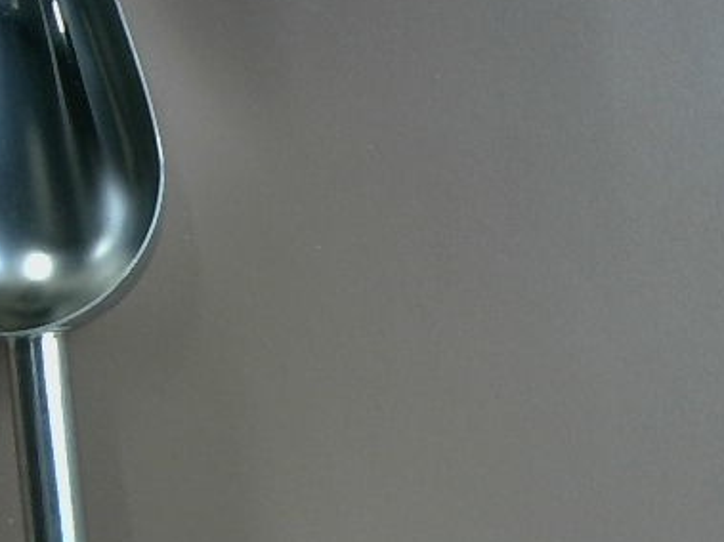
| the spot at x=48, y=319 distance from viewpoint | 27.9 centimeters. |
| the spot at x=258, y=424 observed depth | 30.8 centimeters. |
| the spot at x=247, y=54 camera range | 30.3 centimeters. |
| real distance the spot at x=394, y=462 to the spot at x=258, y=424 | 4.9 centimeters. |
